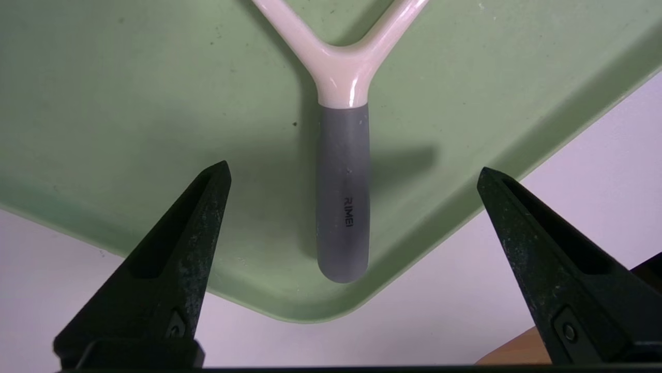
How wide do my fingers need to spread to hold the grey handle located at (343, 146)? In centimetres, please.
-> 2.0 cm
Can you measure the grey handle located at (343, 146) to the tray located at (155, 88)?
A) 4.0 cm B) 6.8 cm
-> B
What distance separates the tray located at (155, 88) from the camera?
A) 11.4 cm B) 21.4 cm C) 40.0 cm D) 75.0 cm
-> A
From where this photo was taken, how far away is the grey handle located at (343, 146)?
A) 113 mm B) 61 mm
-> A
